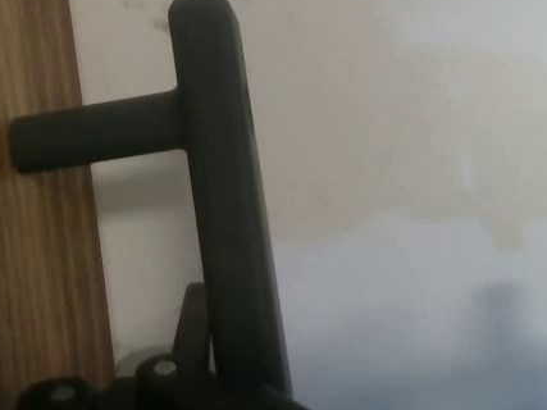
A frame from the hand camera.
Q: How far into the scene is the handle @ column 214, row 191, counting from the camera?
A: About 15.1 cm.
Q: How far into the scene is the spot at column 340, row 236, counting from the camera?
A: About 23.8 cm.
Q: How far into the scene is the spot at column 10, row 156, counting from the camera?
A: About 17.2 cm.
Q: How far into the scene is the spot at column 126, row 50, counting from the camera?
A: About 24.6 cm.
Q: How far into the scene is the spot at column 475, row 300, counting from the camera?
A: About 23.3 cm.
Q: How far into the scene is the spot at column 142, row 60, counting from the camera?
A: About 24.6 cm.
